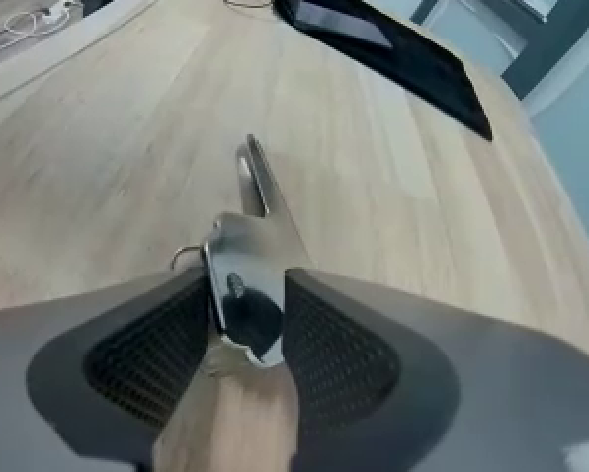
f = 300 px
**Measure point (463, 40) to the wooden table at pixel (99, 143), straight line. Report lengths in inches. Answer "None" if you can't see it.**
About 59.2 in.

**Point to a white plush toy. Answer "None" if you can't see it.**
None

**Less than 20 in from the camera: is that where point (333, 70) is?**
Yes.

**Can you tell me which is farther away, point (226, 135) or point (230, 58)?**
Point (230, 58).

